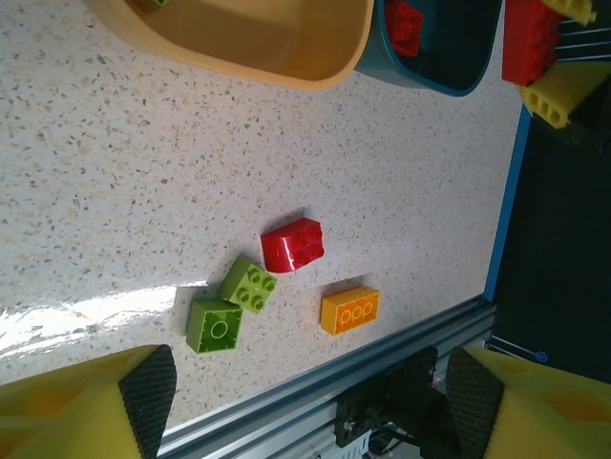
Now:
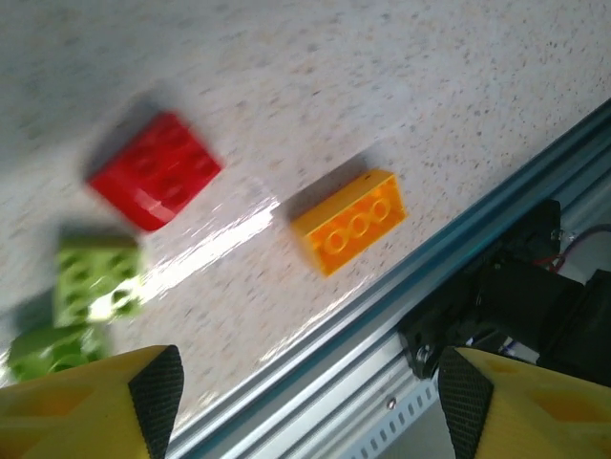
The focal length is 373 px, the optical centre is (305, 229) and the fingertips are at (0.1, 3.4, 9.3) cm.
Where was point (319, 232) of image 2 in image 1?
[341, 307]
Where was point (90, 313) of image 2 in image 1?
[245, 301]
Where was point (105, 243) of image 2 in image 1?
[262, 269]
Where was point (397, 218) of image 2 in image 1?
[372, 317]
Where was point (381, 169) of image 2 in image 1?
[370, 287]
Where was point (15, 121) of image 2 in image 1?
[256, 198]
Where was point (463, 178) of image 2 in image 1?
[398, 312]
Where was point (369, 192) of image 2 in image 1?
[367, 296]
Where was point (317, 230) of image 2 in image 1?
[341, 306]
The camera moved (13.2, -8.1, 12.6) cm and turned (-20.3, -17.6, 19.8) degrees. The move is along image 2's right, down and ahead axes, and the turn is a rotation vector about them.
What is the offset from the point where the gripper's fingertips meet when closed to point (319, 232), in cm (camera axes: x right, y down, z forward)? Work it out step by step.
In image 1: (341, 307)
Lens distortion: small
Without the rotation = (341, 307) rotated by (20.3, 17.6, -19.8) degrees = (466, 136)
Disparity in x = 466 - 319 = 147 px
Pixels from centre = 466 - 305 = 161 px
Depth = (focal length * move right - pixels from centre * move ahead) / disparity = (373 * 13.2 - 161 * 12.6) / 147 = (4923.6 - 2028.6) / 147 = 2895 / 147 = 19.7 cm
Right of the camera = (x - centre x) * depth / focal length = (319 - 305) * 19.7 / 373 = 0.7 cm
Down from the camera = (y - centre y) * depth / focal length = (232 - 229) * 19.7 / 373 = 0.2 cm
Offset = (right, down, depth) - fingertips = (0.7, 0.2, 19.7) - (0.1, 3.4, 9.3) = (0.6, -3.2, 10.4) cm
Between the fingers? no
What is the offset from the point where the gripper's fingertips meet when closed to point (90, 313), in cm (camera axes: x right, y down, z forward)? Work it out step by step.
In image 1: (245, 301)
Lens distortion: small
Without the rotation = (245, 301) rotated by (20.3, 17.6, -19.8) degrees = (364, 165)
Disparity in x = 364 - 90 = 274 px
Pixels from centre = 364 - 305 = 59 px
Depth = (focal length * move right - pixels from centre * move ahead) / disparity = (373 * 13.2 - 59 * 12.6) / 274 = (4923.6 - 743.4) / 274 = 4180.2 / 274 = 15.3 cm
Right of the camera = (x - centre x) * depth / focal length = (90 - 305) * 15.3 / 373 = -8.8 cm
Down from the camera = (y - centre y) * depth / focal length = (313 - 229) * 15.3 / 373 = 3.4 cm
Offset = (right, down, depth) - fingertips = (-8.8, 3.4, 15.3) - (0.1, 3.4, 9.3) = (-8.9, 0.0, 6.0) cm
Between the fingers? no
